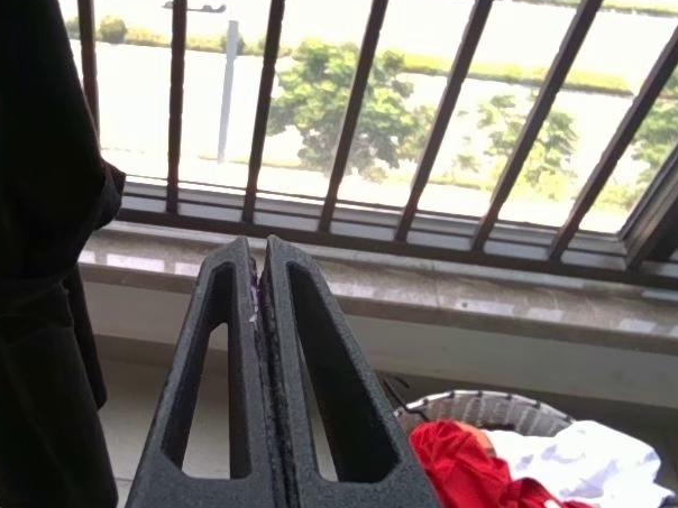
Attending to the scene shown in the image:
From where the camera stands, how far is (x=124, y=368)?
1.368 m

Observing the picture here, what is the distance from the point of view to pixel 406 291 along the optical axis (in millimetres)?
1273

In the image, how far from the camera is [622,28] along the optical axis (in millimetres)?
1056

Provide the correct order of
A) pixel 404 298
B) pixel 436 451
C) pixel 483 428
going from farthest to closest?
1. pixel 404 298
2. pixel 483 428
3. pixel 436 451

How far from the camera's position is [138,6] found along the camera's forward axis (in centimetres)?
98.3

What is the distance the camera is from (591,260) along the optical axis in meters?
1.324

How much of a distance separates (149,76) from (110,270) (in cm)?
33.0

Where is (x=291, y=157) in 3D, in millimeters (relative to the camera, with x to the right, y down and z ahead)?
(-84, -155, 1191)

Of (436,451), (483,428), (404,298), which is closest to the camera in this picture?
(436,451)

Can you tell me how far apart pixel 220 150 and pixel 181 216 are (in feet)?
0.439

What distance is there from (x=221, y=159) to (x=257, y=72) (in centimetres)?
18.3

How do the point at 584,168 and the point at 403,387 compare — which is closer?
the point at 584,168

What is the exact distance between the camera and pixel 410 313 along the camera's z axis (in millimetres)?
1267

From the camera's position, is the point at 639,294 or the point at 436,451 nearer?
the point at 436,451

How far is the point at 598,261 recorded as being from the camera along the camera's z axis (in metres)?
1.328

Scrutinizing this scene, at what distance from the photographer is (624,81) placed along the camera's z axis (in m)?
1.116

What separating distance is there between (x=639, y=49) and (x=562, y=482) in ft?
1.902

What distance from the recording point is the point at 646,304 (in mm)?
1356

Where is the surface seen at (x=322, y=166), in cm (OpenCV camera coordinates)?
(-3.4, -14.1, 120.4)

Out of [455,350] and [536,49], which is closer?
[536,49]

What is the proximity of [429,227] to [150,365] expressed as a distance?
1.914 ft

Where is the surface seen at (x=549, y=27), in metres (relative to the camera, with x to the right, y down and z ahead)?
(0.265, -0.296, 1.044)

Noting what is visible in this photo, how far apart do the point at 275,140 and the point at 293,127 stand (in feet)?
0.124
